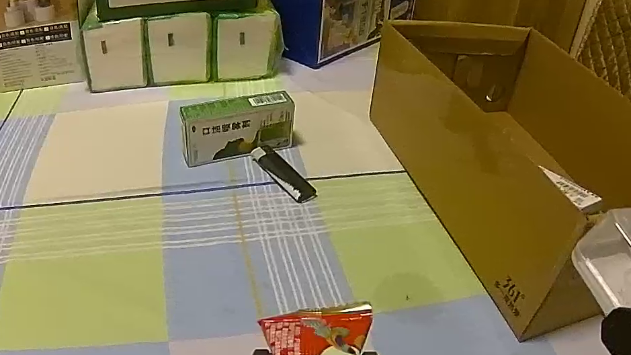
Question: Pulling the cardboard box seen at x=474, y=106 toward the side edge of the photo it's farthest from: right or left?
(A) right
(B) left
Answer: B

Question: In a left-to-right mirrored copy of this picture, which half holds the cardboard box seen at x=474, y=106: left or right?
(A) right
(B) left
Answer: B

